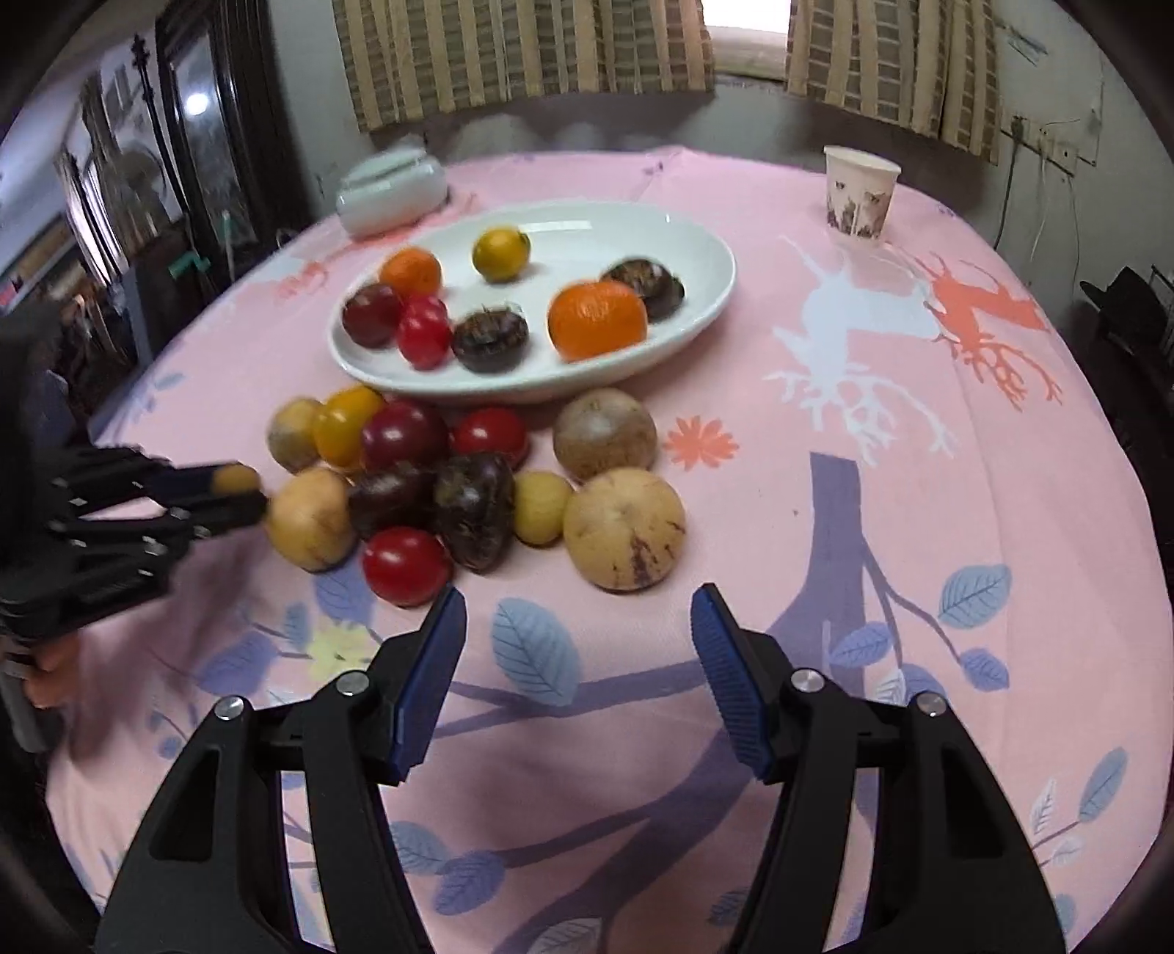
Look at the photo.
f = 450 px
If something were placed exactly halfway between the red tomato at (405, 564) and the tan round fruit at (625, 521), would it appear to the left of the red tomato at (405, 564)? No
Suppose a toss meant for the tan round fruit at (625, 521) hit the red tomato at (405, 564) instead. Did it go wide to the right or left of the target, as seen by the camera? Left
